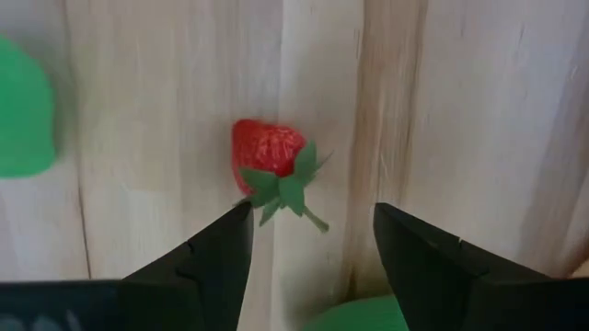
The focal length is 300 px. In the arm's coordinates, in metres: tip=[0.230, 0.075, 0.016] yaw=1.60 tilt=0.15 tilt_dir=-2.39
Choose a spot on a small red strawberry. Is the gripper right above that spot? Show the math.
Small red strawberry: pixel (270, 157)
Spot straight below the gripper: (323, 190)
Error right in the image: about -0.020 m
Error up in the image: about 0.020 m
Image right, in the arm's axes = (cos(yaw), sin(yaw)) = (cos(1.60), sin(1.60)) = (-0.029, 1.000)
Image up, in the arm's axes = (-sin(yaw), cos(yaw)) = (-1.000, -0.029)
Move = error right * image right + error up * image up = -0.020 * (-0.029, 1.000) + 0.020 * (-1.000, -0.029) = (-0.019, -0.021) m
Goal = tip + move = (0.230, 0.075) + (-0.019, -0.021) = (0.211, 0.054) m
Distance to move = sqrt((-0.019)^2 + (-0.021)^2) = 0.028 m
Lined up (within 0.02 m)? 0.028 >= 0.02, so no
